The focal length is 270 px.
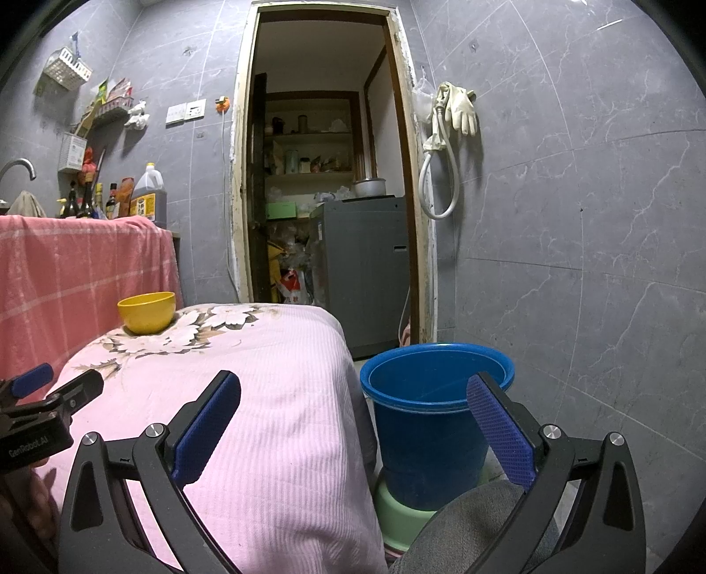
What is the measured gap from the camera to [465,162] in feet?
2.820

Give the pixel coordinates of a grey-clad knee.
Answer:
(468, 525)

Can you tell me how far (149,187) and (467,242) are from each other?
44.75 inches

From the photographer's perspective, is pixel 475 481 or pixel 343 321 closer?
pixel 475 481

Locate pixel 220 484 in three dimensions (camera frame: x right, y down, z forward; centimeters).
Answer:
(-8.5, 12.4, 13.1)

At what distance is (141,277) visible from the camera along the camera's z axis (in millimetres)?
543

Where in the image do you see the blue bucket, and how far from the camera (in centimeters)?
(435,423), 31.9 centimeters

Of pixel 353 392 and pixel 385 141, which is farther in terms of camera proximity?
pixel 385 141

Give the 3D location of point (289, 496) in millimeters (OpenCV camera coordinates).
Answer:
(-41, 135, 142)

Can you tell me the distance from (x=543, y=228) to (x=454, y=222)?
18.24 inches

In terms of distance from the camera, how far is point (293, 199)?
2132mm

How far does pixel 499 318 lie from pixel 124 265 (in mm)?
1085

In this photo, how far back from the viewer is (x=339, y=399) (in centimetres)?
26.3

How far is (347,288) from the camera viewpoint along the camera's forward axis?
135.8 centimetres

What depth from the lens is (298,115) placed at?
1970mm

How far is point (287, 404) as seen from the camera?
0.755 ft

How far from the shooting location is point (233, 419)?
0.648 ft

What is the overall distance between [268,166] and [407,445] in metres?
2.199

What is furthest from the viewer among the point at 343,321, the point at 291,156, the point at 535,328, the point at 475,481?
the point at 291,156
